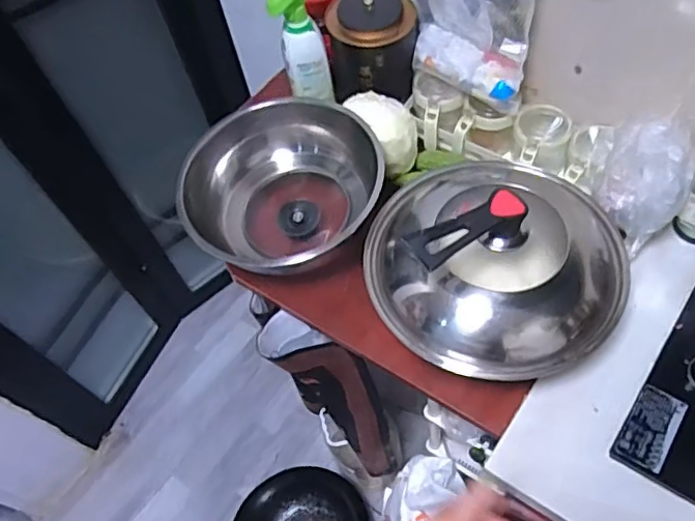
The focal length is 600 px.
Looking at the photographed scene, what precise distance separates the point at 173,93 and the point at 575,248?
3.125 feet

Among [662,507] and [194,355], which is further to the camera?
[194,355]

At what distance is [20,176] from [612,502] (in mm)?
1158

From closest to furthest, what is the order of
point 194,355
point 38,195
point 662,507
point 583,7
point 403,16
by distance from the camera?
point 662,507
point 583,7
point 403,16
point 38,195
point 194,355

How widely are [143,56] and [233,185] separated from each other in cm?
55.4

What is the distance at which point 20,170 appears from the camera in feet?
4.015

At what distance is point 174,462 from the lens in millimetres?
1471

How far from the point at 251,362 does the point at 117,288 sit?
35.5 centimetres

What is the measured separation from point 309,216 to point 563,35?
42.5 centimetres

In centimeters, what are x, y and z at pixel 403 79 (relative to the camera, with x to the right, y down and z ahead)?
(9.0, -27.1, 95.1)

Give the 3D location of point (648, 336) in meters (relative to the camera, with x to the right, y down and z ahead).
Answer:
(0.391, 0.097, 0.734)

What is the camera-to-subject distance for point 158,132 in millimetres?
1384

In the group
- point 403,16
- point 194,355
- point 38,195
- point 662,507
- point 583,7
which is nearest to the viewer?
point 662,507

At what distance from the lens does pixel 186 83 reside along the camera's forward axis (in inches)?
53.06

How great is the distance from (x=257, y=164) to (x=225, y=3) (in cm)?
55.0

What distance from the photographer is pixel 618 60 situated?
2.583 feet

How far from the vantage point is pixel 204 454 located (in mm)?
1480

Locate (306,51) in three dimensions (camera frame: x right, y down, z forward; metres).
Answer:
(-0.055, -0.301, 0.940)

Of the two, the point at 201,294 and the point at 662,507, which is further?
the point at 201,294

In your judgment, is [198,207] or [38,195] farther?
[38,195]

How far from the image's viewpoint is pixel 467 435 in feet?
3.177

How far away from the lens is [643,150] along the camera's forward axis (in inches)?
27.93

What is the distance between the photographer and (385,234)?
768 millimetres
